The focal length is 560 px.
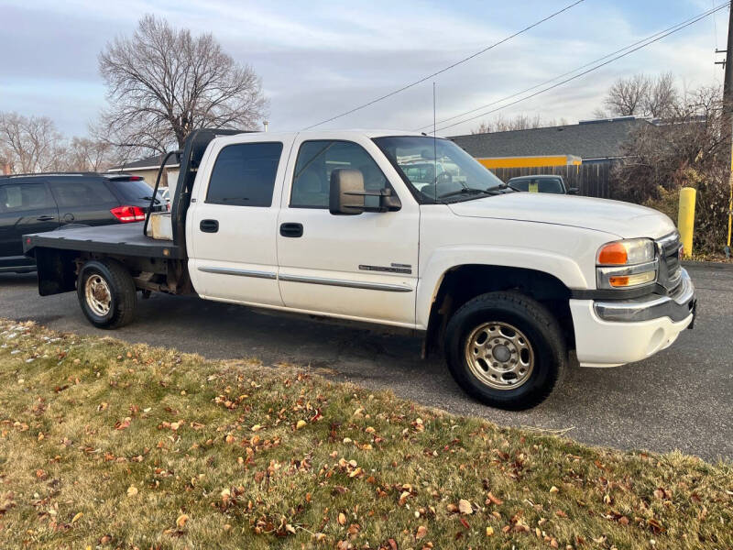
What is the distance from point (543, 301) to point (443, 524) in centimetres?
193

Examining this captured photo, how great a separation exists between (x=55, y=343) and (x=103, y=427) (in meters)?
2.40

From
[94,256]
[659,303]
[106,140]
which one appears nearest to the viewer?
[659,303]

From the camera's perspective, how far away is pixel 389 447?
335cm

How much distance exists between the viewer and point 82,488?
9.95 ft

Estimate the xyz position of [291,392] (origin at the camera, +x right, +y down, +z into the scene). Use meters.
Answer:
(-0.56, 0.88, 4.18)

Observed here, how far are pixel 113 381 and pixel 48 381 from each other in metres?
0.60

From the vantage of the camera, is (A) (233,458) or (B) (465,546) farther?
(A) (233,458)

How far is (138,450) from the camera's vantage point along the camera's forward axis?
11.3 ft

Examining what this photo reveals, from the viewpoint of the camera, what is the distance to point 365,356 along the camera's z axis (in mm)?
5316

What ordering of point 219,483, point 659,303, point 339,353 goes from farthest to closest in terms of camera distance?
point 339,353 → point 659,303 → point 219,483

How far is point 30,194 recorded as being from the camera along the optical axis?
9.30 meters

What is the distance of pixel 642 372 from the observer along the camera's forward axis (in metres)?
4.60

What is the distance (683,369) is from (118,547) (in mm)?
4309

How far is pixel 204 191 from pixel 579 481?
13.3 feet

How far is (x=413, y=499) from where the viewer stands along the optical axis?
112 inches

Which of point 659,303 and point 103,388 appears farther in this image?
point 103,388

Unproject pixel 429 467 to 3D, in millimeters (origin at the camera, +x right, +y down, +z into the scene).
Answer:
(349, 1068, 3107)

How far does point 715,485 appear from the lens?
2.83 metres

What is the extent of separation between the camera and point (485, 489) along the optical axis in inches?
114

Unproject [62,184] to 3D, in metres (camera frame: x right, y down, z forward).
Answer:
(-5.11, -1.52, 9.40)

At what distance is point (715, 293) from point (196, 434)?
6.83 metres
